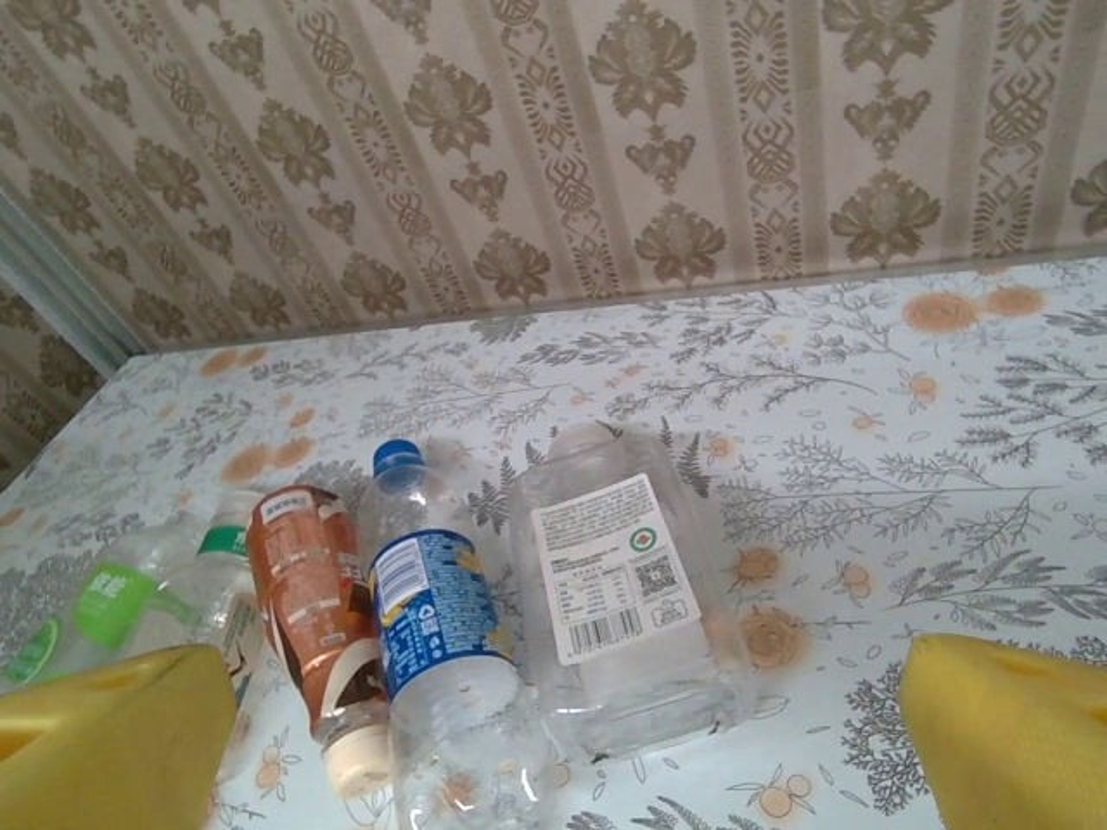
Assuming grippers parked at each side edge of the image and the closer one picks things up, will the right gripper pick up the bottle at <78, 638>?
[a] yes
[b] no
[b] no
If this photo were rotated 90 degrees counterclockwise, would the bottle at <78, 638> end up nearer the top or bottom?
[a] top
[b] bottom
[b] bottom
